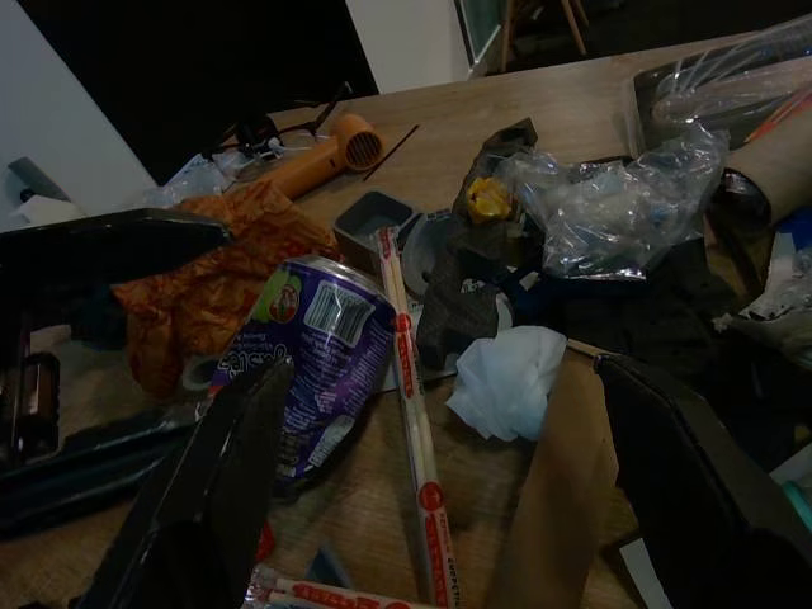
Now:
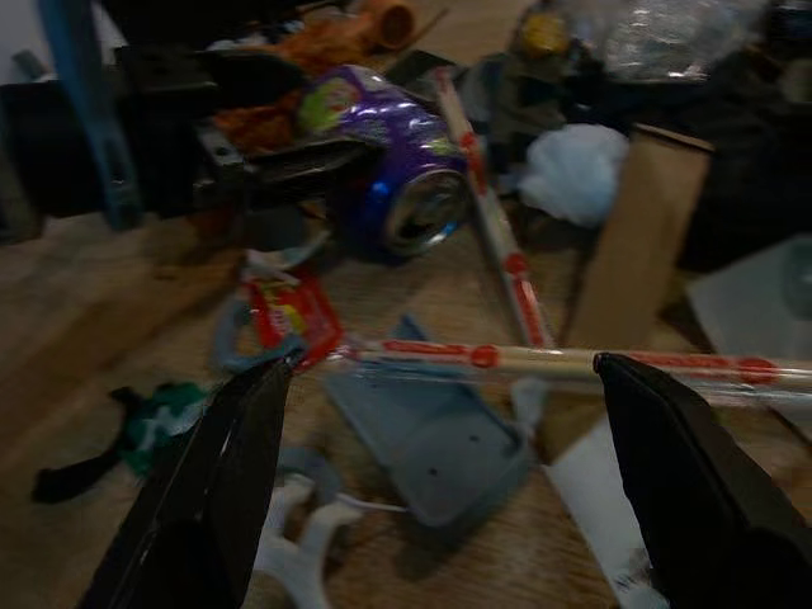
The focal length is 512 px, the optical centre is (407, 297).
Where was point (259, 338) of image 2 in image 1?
hidden
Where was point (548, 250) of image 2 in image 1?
[487, 453]
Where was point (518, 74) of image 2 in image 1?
[460, 244]
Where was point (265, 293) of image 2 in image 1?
hidden
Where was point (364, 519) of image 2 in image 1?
out of view
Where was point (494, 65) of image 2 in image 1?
[438, 225]
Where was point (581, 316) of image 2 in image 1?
[507, 568]
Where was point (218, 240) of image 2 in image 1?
[165, 396]
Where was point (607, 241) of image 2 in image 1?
[535, 478]
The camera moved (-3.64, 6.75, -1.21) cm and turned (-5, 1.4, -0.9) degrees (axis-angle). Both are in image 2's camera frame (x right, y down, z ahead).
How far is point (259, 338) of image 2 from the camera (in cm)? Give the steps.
Same point in image 1: hidden, so can't triangulate
Depth by eye ≈ 24.9 cm
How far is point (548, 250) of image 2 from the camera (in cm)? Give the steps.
Same point in image 1: (487, 453)
Lens distortion: small
With the camera's turn undone = (487, 453) rotated by (5, -1.4, 0.9) degrees = (471, 406)
Disparity in y = 406 - 250 = 156 px
Pixels from centre = 406 - 297 = 109 px
Depth = (focal length * move down - pixels from centre * move ahead) / disparity = (512 * 6.75 - 109 * (-1.21)) / 156 = (3456 - (-131.89)) / 156 = 3587.89 / 156 = 23.0 cm
